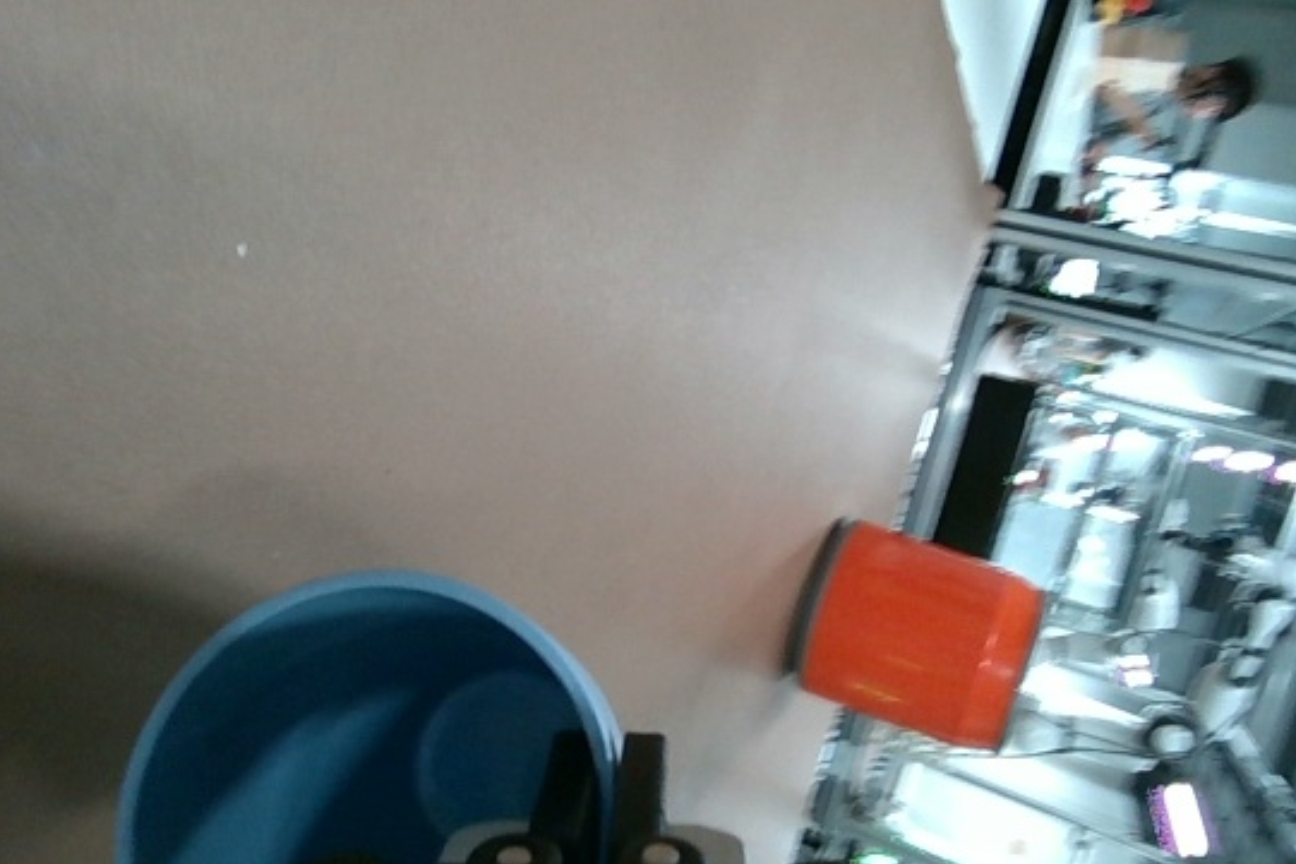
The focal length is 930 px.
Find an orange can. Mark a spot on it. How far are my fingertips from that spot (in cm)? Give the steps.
Where the fingertips would meet: at (609, 822), depth ≈ 16.4 cm
Orange can: at (913, 630), depth ≈ 83.7 cm
Ahead = object depth - fingertip depth = 83.7 - 16.4 = 67.3 cm
Right of the fingertips ≈ 23.1 cm
Down from the fingertips ≈ 8.1 cm
Distance = sqrt(ahead^2 + right^2 + down^2) = sqrt(67.3^2 + 23.1^2 + 8.1^2) = 71.6 cm
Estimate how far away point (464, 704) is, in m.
0.246
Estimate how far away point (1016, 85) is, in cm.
124.6
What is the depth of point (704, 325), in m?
0.449
